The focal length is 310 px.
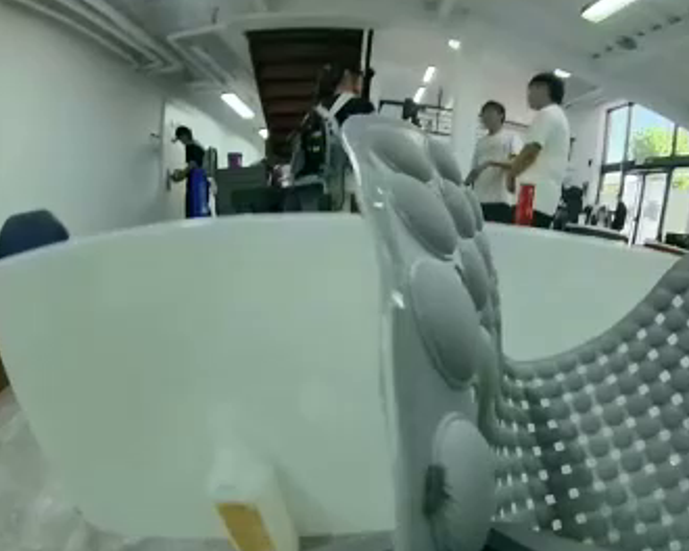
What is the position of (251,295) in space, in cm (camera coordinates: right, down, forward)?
(-11.3, 2.1, 40.6)

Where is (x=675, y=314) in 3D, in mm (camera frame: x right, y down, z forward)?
(298, 14, 187)

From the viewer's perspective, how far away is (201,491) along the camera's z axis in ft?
1.55

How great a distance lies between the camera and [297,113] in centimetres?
410.6

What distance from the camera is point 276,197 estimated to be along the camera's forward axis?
268.8 centimetres

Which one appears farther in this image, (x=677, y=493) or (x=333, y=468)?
(x=333, y=468)

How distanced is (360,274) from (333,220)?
0.07 meters

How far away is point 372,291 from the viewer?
395 millimetres

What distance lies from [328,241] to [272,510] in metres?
0.40

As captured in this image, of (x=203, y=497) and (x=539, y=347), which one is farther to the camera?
(x=203, y=497)

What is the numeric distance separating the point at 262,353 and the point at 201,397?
0.12 meters

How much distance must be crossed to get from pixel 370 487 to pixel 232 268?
39.7cm

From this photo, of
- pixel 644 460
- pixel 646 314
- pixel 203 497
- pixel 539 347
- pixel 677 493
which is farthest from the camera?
pixel 203 497

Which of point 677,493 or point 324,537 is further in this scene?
point 324,537

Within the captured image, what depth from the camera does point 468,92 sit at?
9.402 feet

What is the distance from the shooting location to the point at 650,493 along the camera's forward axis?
0.13 metres

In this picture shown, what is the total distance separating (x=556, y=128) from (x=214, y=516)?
7.289 ft

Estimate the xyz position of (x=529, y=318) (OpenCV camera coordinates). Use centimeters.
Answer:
(25.1, 5.0, 38.4)

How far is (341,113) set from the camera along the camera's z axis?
1.86 metres

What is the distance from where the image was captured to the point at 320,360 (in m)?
0.42

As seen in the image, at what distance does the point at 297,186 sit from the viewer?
197.6cm

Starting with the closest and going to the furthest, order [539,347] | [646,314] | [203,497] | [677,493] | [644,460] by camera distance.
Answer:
[677,493]
[644,460]
[646,314]
[539,347]
[203,497]

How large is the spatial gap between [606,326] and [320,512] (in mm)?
596
